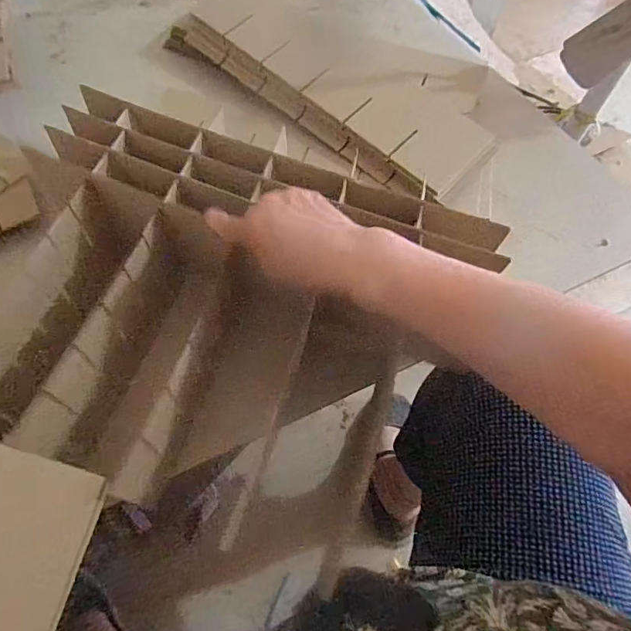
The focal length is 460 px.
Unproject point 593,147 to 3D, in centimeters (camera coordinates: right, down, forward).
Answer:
(73.0, -44.9, 122.3)

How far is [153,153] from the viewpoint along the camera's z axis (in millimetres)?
426

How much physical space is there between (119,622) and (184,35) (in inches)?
33.90

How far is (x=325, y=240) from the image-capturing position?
31.0cm

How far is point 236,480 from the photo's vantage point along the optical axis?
76.1 centimetres

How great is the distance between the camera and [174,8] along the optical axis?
0.752 m

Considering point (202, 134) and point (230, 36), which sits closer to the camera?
point (202, 134)

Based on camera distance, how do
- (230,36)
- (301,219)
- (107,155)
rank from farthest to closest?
(230,36)
(107,155)
(301,219)

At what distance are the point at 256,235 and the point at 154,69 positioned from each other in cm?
50.2

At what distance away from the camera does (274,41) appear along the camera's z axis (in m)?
0.635

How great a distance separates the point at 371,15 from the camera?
0.775 metres

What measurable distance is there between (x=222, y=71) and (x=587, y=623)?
70.3 centimetres

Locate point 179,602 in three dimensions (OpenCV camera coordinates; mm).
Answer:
(-205, 426, 697)

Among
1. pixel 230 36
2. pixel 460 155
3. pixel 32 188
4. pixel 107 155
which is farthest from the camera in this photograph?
pixel 230 36

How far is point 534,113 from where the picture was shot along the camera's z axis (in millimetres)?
659

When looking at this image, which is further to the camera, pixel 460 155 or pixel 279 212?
pixel 460 155

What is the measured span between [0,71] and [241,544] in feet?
2.474

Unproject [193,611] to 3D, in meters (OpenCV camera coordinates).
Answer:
(-0.184, 0.437, 0.696)

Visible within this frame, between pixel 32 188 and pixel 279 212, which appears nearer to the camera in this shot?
pixel 279 212

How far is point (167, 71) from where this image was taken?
0.657m

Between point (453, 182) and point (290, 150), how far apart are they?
0.715 ft

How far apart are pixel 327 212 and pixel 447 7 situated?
988 millimetres

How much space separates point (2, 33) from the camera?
535 millimetres
